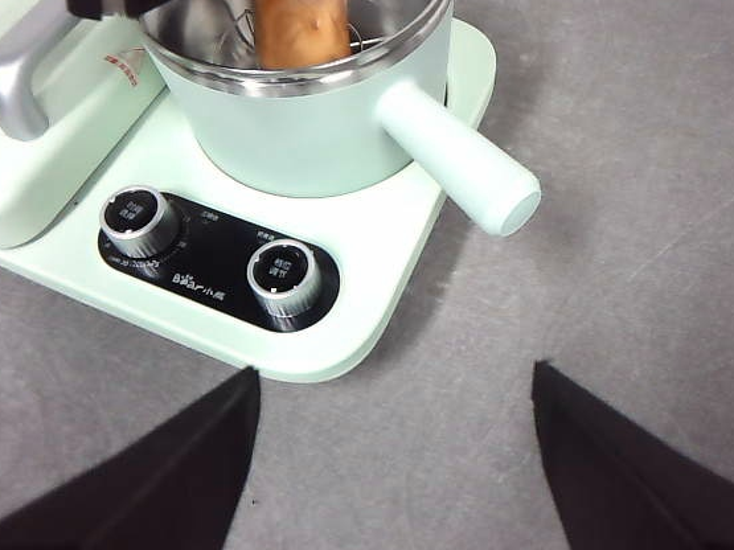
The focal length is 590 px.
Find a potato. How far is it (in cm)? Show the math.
Location: (299, 8)
Edge pixels: (253, 14), (345, 2)
Size in the image = sqrt((345 - 253)^2 + (14 - 2)^2) = 93 px
Actual size: about 4.5 cm
Depth = focal length * actual size / size in the image = 590 * 4.5 / 93 = 28.5 cm
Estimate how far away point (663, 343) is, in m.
0.34
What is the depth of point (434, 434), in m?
0.32
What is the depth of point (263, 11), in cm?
28.5
